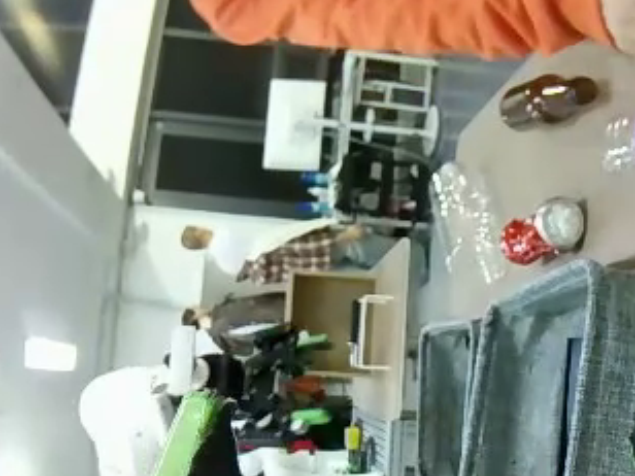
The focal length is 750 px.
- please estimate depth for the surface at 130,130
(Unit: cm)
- 525.3 centimeters
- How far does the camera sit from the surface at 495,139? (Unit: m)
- 1.027 meters
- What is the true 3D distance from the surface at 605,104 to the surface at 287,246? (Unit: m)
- 4.434 meters
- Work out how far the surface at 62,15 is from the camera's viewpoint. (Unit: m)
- 5.062 meters
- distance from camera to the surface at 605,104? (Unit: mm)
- 667 millimeters
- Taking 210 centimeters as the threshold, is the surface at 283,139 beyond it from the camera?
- yes
